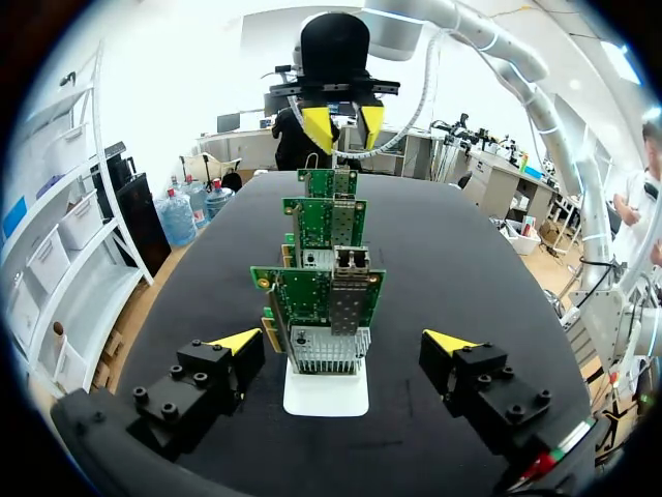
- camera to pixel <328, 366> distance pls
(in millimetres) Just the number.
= 155
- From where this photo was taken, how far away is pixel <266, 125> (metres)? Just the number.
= 2.128
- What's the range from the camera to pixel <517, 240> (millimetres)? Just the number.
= 1550
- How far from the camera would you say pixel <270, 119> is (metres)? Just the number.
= 2.132
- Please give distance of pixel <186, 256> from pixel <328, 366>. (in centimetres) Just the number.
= 32.2
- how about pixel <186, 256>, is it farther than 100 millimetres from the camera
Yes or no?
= Yes.
